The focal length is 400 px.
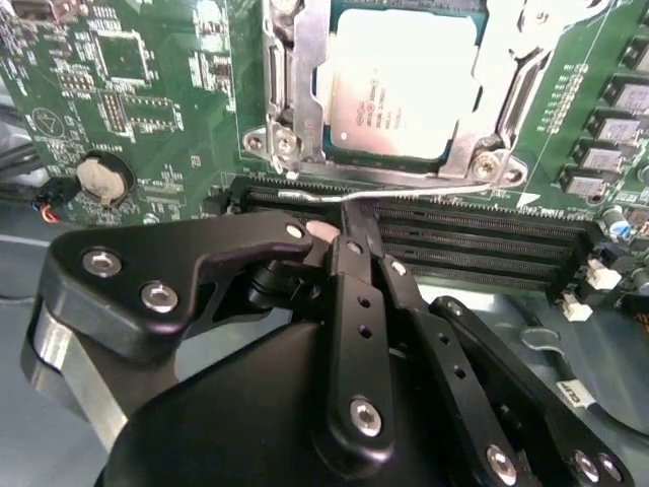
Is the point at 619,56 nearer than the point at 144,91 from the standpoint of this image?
Yes

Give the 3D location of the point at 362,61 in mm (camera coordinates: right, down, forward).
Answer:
(12, -54, 120)

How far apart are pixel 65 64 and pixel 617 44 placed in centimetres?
17.8

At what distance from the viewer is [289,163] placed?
0.495 feet

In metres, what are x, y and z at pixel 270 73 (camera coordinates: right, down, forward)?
(-0.017, -0.054, 0.128)

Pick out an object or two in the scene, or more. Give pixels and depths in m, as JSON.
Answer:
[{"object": "cpu", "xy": [401, 85], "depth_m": 0.123}]

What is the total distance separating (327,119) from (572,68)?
2.99 inches

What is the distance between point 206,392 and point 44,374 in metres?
0.035

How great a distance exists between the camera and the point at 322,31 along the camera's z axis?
0.116 m

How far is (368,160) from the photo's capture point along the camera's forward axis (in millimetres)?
145

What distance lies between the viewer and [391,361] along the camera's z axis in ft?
0.298

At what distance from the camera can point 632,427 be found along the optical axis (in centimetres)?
14.4

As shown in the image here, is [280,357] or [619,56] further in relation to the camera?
[619,56]

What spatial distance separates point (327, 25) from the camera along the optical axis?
0.115 meters

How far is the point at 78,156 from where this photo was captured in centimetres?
16.9

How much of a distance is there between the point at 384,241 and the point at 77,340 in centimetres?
12.6

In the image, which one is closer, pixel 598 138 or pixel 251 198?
pixel 598 138

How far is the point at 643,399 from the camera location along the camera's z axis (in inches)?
6.06
